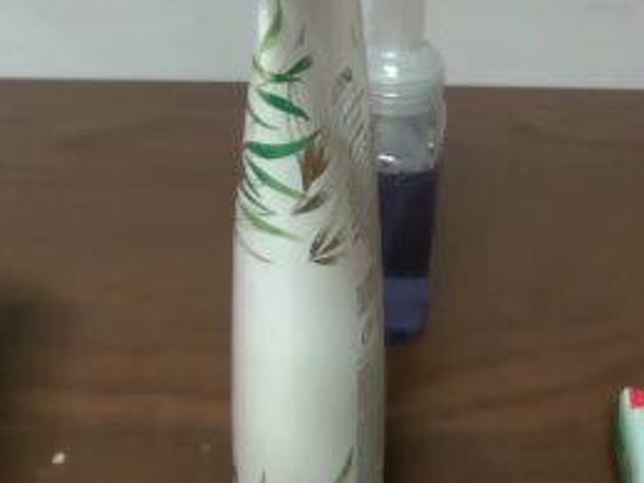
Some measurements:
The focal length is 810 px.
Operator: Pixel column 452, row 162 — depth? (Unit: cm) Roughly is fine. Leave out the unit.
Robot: 51
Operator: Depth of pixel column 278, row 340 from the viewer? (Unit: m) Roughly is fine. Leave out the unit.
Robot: 0.22
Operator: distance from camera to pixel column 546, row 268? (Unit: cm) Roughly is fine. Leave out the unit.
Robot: 42
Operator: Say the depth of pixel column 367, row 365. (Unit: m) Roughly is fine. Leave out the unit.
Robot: 0.23
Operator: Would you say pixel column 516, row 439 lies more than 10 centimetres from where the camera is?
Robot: Yes
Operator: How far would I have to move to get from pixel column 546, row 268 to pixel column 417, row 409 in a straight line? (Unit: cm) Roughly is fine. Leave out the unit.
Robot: 13
